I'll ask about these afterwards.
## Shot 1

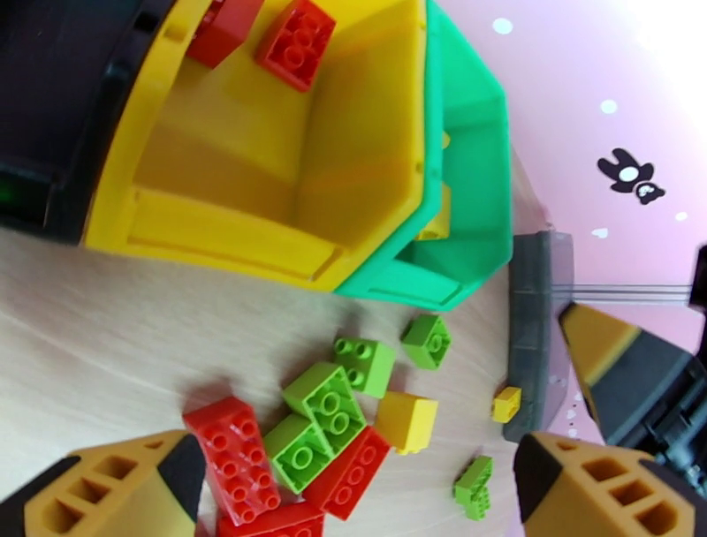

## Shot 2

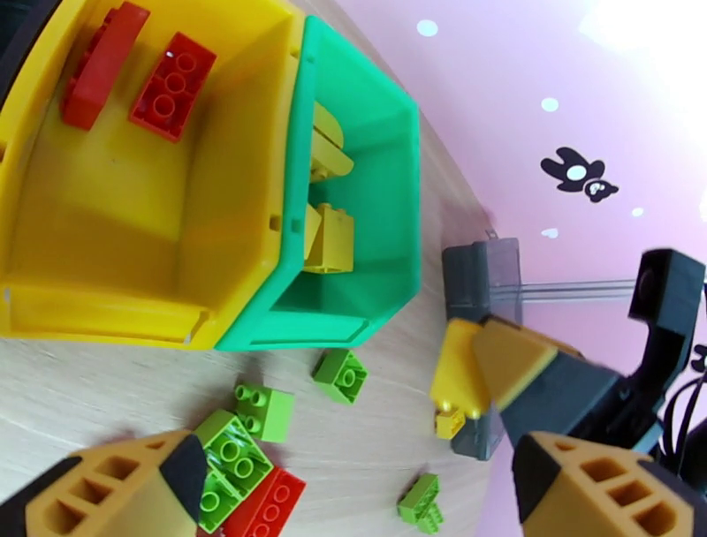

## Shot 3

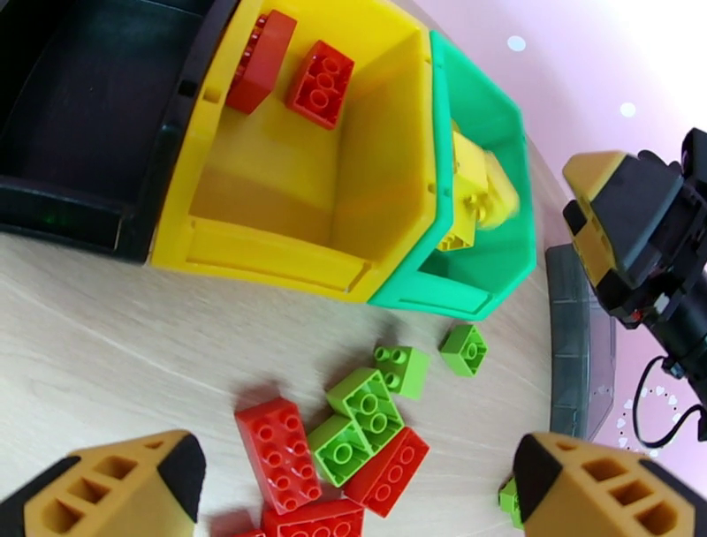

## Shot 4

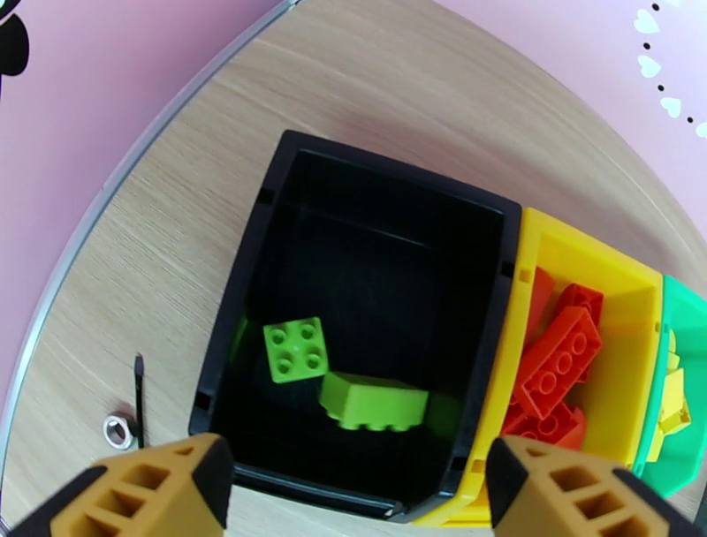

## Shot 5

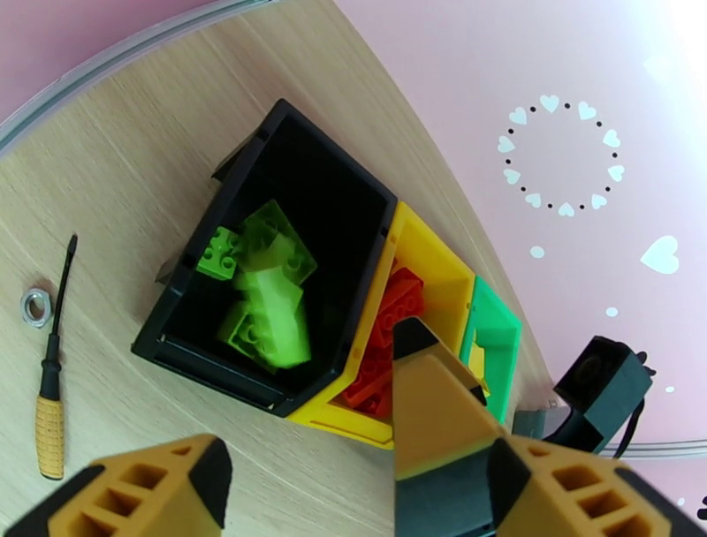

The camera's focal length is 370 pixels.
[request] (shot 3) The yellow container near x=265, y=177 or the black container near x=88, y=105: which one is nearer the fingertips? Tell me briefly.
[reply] Closest is the yellow container.
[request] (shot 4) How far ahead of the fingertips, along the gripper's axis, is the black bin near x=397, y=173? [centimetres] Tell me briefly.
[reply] Around 10.6 cm to go.
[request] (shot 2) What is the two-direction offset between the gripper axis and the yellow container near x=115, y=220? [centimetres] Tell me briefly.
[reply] Correction is 12.4 cm left and 3.7 cm up.
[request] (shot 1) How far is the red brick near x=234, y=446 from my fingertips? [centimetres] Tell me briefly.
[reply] Distance is 9.3 cm.
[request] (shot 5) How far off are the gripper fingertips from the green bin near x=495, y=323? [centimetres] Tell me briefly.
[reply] The fingertips are 35.6 cm from the green bin near x=495, y=323.
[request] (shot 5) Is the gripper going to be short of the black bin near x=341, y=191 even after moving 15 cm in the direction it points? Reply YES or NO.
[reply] YES
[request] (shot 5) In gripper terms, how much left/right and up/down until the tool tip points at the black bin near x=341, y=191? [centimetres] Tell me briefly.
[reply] Shift 1.3 cm left and 1.2 cm up.
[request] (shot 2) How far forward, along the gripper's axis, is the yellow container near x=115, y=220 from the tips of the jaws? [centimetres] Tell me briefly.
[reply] 9.4 cm or so.
